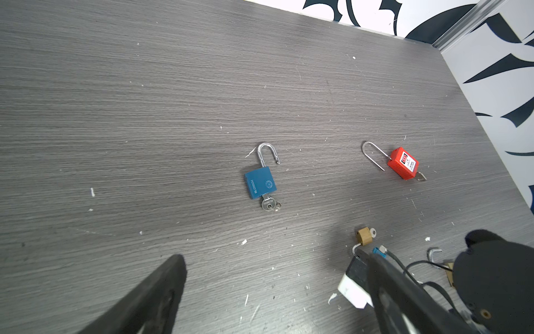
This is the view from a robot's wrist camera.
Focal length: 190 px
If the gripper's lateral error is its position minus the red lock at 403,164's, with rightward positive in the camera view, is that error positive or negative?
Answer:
negative
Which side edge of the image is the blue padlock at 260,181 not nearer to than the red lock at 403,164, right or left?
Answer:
right
